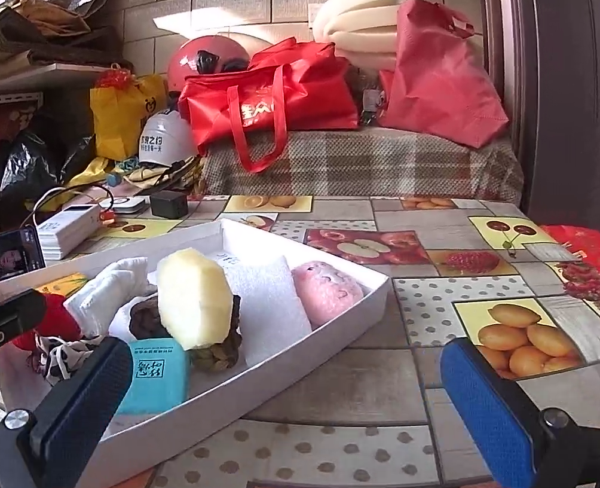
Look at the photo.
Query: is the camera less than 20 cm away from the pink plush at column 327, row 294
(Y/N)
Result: N.
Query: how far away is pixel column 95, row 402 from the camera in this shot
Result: 8.0 cm.
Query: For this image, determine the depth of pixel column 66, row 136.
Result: 103.1 cm.
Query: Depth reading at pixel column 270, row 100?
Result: 74.6 cm.
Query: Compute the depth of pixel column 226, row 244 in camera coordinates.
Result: 46.7 cm.
